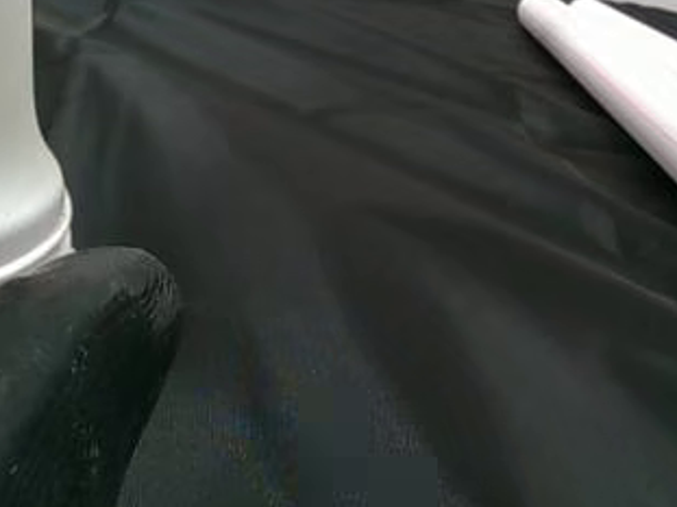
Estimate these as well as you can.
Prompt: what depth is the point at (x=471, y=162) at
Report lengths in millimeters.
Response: 353

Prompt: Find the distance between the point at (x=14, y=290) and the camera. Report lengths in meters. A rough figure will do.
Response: 0.08

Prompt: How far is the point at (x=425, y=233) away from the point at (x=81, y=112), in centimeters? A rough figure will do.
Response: 14

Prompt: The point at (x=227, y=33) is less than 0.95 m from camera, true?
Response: Yes

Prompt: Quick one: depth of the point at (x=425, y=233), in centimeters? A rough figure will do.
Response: 29

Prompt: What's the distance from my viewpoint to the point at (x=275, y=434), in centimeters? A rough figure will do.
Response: 20

